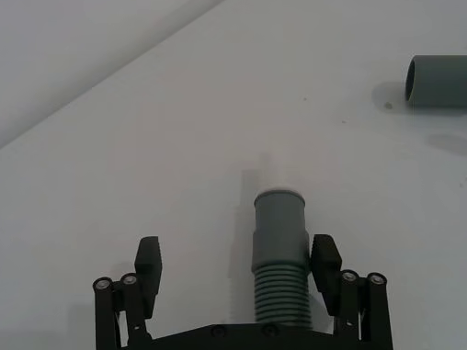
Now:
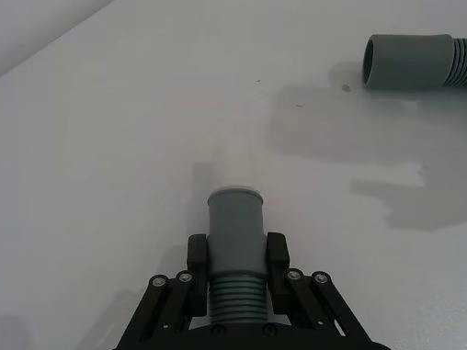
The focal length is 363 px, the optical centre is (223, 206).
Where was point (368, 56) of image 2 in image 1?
[410, 76]
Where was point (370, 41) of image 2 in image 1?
[412, 62]
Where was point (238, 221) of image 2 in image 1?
[281, 219]
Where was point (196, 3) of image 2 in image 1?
[250, 31]
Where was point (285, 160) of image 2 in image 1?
[327, 170]
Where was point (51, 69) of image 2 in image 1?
[124, 89]
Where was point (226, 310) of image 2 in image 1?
[267, 293]
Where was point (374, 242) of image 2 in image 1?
[412, 247]
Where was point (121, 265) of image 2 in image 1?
[177, 256]
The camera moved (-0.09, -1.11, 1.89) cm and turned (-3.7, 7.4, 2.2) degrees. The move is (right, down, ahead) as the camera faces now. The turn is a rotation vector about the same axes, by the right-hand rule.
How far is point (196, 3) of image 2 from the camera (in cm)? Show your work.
Same point in image 1: (250, 31)
Lens distortion: small
With the camera's turn undone = (250, 31) rotated by (3.7, -7.4, -2.2) degrees = (196, 1)
Disparity in y = 1 - 3 = -2 px, too small to triangulate
Depth by eye ≈ 23.6 cm
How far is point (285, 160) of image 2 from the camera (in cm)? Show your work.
Same point in image 1: (327, 170)
Lens distortion: small
With the camera's turn undone = (327, 170) rotated by (3.7, -7.4, -2.2) degrees = (277, 144)
Disparity in y = 144 - 160 = -16 px
Pixels from centre = 144 - 206 = -62 px
Depth = (focal length · move down - pixels from centre · move ahead) / disparity = (363 · (-1.11) - (-62) · 1.89) / (-16) = (-402.93 - (-117.18)) / (-16) = -285.75 / (-16) = 17.9 cm
